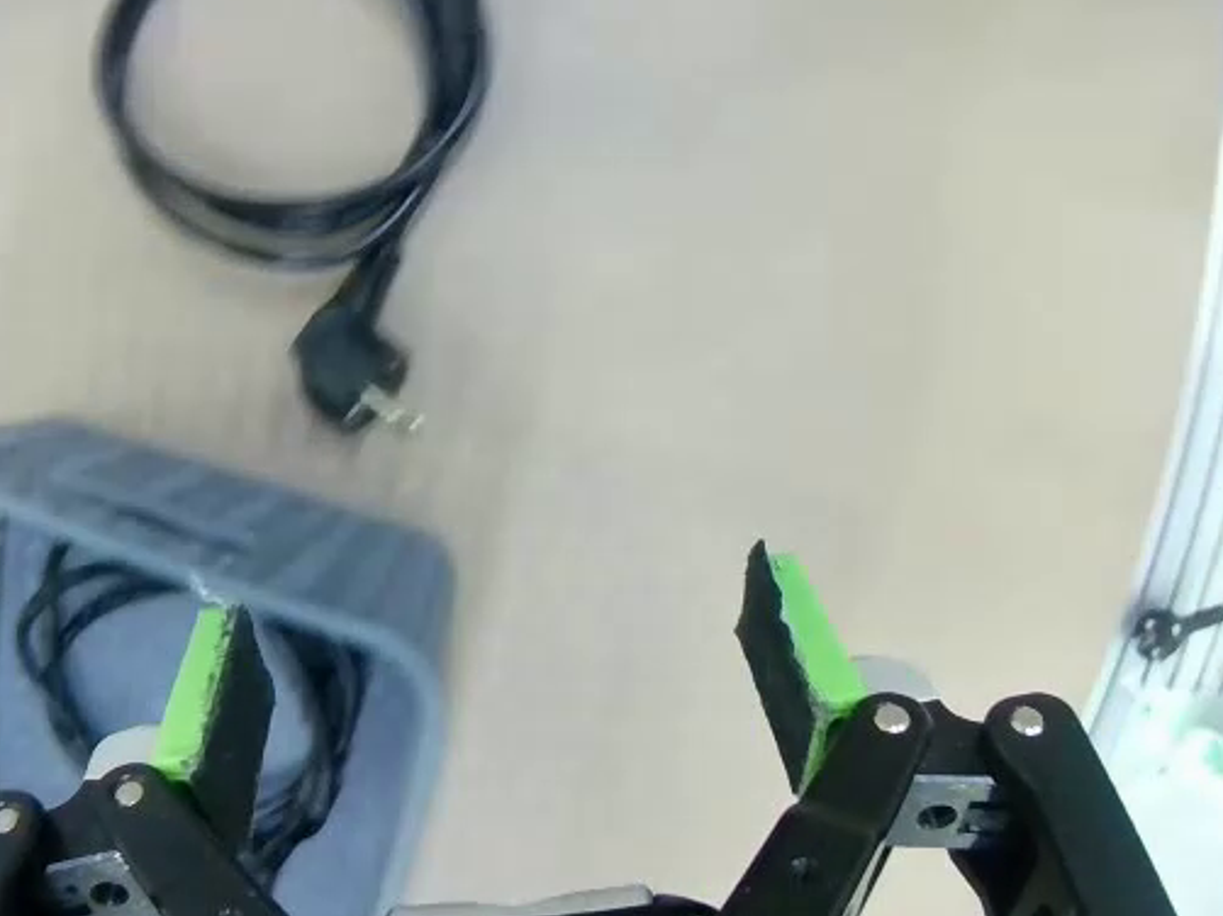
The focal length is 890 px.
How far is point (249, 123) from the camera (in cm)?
33.0
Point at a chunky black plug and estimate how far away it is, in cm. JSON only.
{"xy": [352, 369], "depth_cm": 30.8}
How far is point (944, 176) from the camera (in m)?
0.32
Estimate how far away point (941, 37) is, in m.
0.31
